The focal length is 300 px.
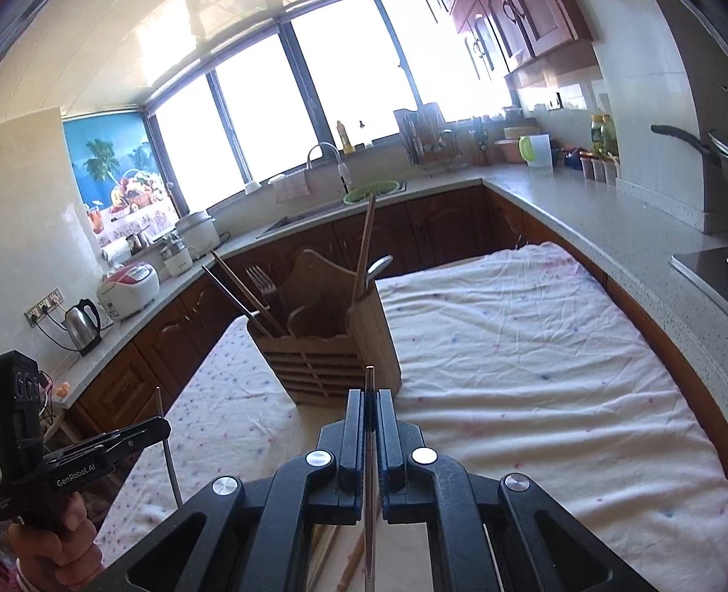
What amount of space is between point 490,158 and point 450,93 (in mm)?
576

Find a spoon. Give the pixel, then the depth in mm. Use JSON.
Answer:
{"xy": [378, 266], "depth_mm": 300}

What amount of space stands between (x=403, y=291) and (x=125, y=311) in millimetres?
1277

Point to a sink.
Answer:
(330,203)

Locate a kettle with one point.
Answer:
(84,324)

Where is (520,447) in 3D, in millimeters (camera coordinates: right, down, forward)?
(146, 138, 229)

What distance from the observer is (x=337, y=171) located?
1743 millimetres

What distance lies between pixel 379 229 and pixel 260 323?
108.2 cm

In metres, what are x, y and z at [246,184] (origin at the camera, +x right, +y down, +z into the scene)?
(-0.833, -0.807, 1.952)

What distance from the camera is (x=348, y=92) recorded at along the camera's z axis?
5.485ft

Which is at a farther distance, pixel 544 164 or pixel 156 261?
pixel 156 261

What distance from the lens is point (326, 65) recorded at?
5.232 ft

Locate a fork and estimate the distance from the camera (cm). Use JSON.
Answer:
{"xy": [261, 282], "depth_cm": 37.4}

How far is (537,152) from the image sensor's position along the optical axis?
95.0 cm

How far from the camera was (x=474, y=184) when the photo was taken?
1.186 meters

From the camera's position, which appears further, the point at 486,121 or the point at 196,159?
the point at 196,159

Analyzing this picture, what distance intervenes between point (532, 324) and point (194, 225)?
196.0 centimetres

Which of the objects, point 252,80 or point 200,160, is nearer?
point 252,80

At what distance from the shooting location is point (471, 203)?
1.228m

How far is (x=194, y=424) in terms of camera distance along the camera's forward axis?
0.402 meters

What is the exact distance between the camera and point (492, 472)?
0.720ft

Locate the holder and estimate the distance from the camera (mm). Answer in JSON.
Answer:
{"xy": [330, 361], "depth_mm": 308}
